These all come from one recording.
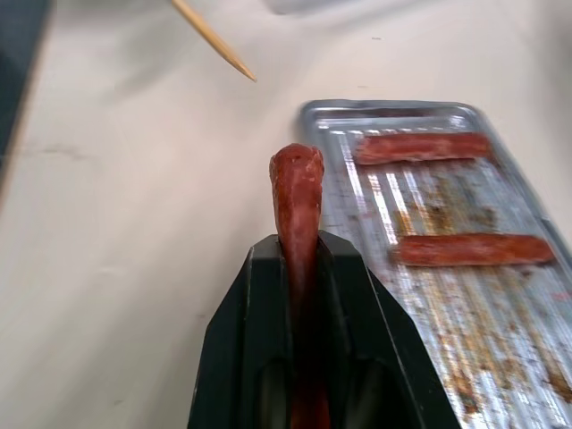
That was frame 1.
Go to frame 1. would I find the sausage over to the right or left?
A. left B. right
B. right
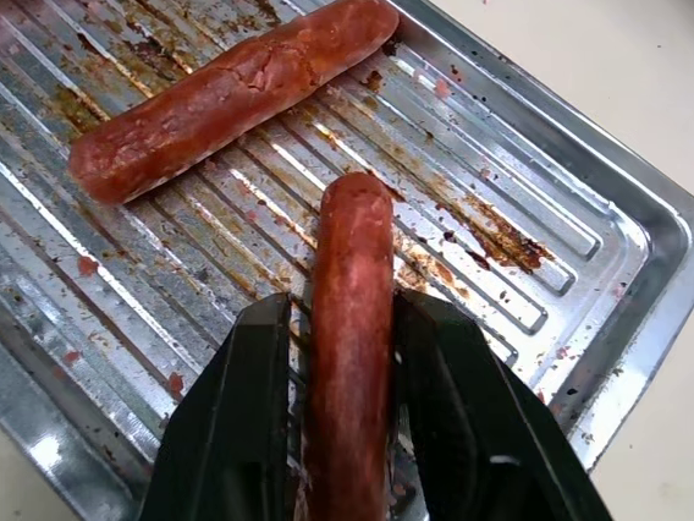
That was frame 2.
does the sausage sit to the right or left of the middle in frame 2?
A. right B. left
B. left
